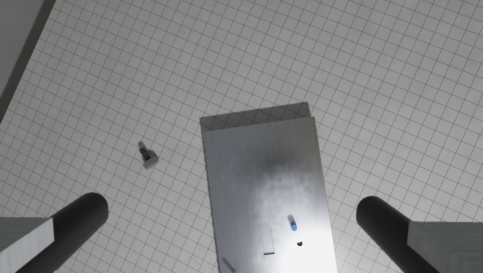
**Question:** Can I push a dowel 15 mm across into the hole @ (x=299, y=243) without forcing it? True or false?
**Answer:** false

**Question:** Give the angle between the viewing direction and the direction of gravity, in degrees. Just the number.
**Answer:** 7

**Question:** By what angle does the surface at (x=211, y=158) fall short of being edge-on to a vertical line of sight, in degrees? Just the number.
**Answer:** 90

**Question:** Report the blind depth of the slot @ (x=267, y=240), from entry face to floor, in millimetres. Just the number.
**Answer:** 3

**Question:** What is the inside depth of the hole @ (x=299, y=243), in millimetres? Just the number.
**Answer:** 6

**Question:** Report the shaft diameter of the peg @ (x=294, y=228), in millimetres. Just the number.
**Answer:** 7

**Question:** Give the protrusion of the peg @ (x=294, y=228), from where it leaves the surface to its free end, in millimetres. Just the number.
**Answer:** 15

